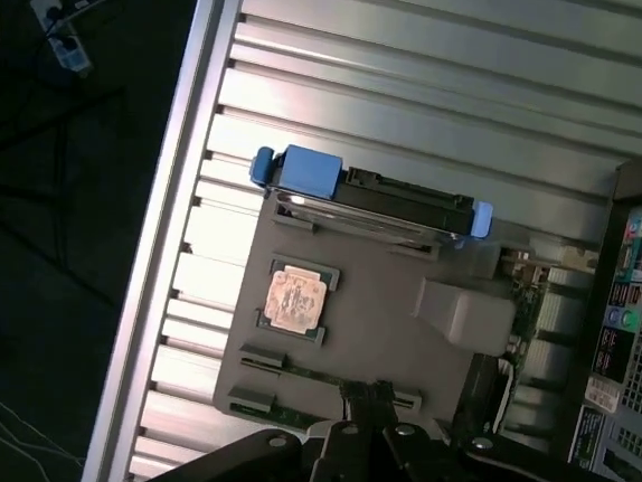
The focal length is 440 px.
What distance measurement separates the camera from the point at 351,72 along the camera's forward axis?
14.45 inches

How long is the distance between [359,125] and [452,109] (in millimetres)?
78

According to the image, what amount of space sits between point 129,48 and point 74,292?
2.219ft

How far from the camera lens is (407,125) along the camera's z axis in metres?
0.364

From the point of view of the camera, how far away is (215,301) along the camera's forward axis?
1.199ft

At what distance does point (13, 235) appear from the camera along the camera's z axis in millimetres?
1026

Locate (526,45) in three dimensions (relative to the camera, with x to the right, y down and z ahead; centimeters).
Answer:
(16.9, -16.2, 36.1)

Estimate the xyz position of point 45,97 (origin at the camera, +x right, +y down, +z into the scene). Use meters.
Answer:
(-0.749, -0.389, 1.209)

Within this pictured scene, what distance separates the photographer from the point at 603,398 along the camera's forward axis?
0.311 m

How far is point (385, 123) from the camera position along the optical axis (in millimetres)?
364

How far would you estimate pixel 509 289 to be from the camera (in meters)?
0.322

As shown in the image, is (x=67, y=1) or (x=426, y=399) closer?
(x=426, y=399)

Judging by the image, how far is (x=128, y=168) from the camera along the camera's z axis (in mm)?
1184

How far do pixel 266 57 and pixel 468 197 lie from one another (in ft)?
0.784

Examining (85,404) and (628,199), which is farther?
(85,404)

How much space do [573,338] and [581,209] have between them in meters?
0.106

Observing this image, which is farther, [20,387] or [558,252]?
[20,387]

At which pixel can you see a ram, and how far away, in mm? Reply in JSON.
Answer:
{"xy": [298, 372], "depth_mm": 334}
